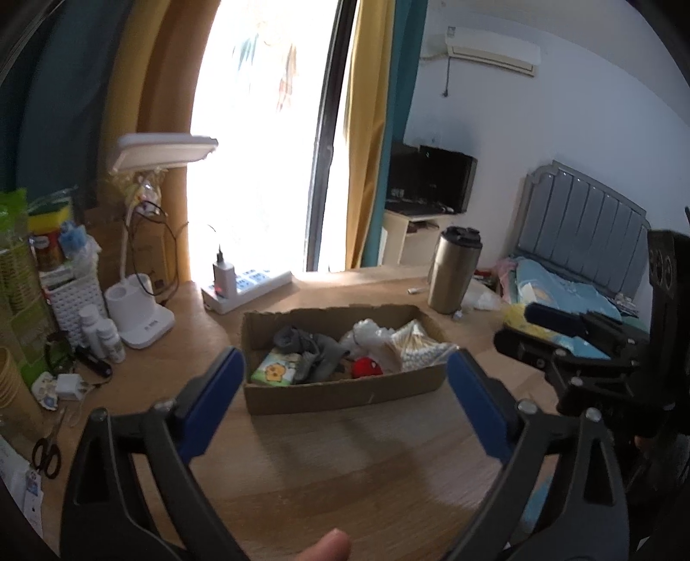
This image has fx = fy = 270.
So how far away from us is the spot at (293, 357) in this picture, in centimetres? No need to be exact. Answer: 32cm
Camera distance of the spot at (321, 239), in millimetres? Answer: 1492mm
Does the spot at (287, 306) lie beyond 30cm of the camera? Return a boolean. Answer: true
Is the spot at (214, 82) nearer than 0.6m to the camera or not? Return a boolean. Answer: false
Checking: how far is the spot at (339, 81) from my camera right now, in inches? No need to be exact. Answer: 42in
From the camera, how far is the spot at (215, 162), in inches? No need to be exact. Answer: 41in
